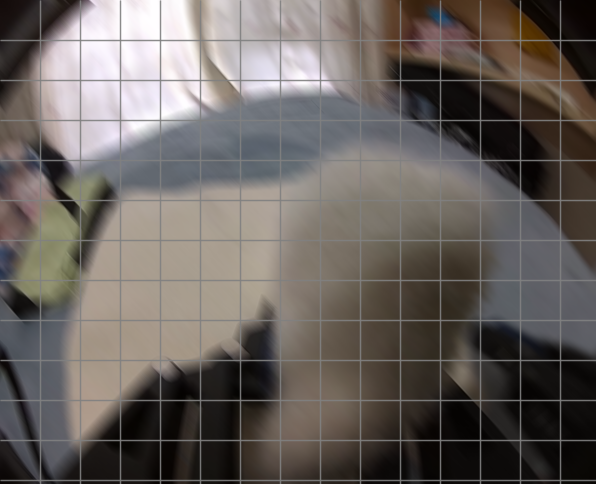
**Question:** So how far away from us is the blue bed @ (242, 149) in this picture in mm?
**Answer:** 430

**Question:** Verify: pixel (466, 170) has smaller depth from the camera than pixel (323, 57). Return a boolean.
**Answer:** true

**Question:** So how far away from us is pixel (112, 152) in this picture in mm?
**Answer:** 700

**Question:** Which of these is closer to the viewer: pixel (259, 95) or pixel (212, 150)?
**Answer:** pixel (212, 150)

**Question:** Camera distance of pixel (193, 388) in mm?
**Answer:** 59

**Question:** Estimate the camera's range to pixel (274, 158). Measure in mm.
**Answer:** 384

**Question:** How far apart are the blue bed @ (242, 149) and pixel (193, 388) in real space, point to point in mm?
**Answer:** 457

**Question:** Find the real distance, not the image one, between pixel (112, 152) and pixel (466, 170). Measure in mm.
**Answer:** 1239

